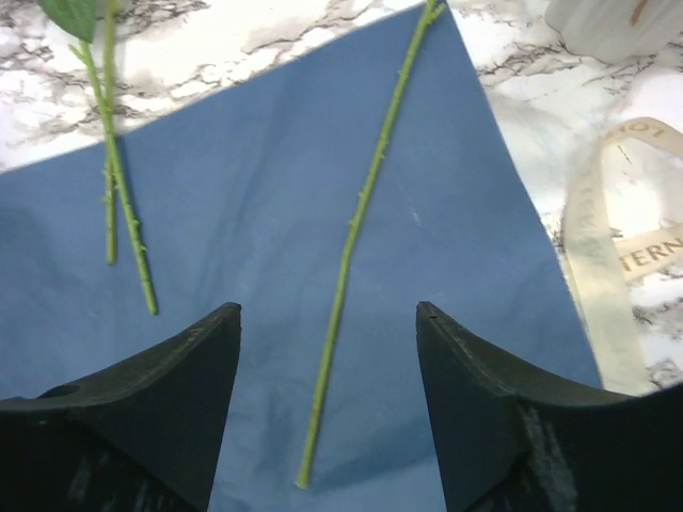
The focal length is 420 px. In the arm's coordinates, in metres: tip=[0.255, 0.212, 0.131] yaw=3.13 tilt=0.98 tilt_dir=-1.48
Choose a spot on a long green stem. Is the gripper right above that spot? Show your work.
Long green stem: at (425, 20)
Spot straight below the gripper: (362, 308)
Error right in the picture: about 0.044 m
Error up in the picture: about 0.182 m
Picture right, in the arm's axes = (cos(yaw), sin(yaw)) = (cos(3.13), sin(3.13)) = (-1.000, 0.012)
Picture up, in the arm's axes = (-sin(yaw), cos(yaw)) = (-0.012, -1.000)
Move = error right * picture right + error up * picture up = 0.044 * (-1.000, 0.012) + 0.182 * (-0.012, -1.000) = (-0.046, -0.181) m
Target = tip + move = (0.255, 0.212) + (-0.046, -0.181) = (0.209, 0.031) m
Length of the move = sqrt((-0.046)^2 + (-0.181)^2) = 0.187 m
Lined up (within 0.02 m)? 0.187 >= 0.02, so no
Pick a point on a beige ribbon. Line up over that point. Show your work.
Beige ribbon: at (599, 266)
Spot straight below the gripper: (362, 308)
Error right in the picture: about 0.141 m
Error up in the picture: about 0.024 m
Picture right, in the arm's axes = (cos(yaw), sin(yaw)) = (cos(3.13), sin(3.13)) = (-1.000, 0.012)
Picture up, in the arm's axes = (-sin(yaw), cos(yaw)) = (-0.012, -1.000)
Move = error right * picture right + error up * picture up = 0.141 * (-1.000, 0.012) + 0.024 * (-0.012, -1.000) = (-0.141, -0.022) m
Target = tip + move = (0.255, 0.212) + (-0.141, -0.022) = (0.114, 0.190) m
Length of the move = sqrt((-0.141)^2 + (-0.022)^2) = 0.143 m
Lined up before moving (within 0.02 m)? 0.143 >= 0.02, so no
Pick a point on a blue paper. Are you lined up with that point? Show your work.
Blue paper: at (248, 178)
Spot straight below the gripper: (362, 308)
Error right in the picture: about -0.074 m
Error up in the picture: about 0.086 m
Picture right, in the arm's axes = (cos(yaw), sin(yaw)) = (cos(3.13), sin(3.13)) = (-1.000, 0.012)
Picture up, in the arm's axes = (-sin(yaw), cos(yaw)) = (-0.012, -1.000)
Move = error right * picture right + error up * picture up = -0.074 * (-1.000, 0.012) + 0.086 * (-0.012, -1.000) = (0.073, -0.087) m
Target = tip + move = (0.255, 0.212) + (0.073, -0.087) = (0.328, 0.125) m
Length of the move = sqrt(0.073^2 + (-0.087)^2) = 0.114 m
Lined up (within 0.02 m)? 0.114 >= 0.02, so no
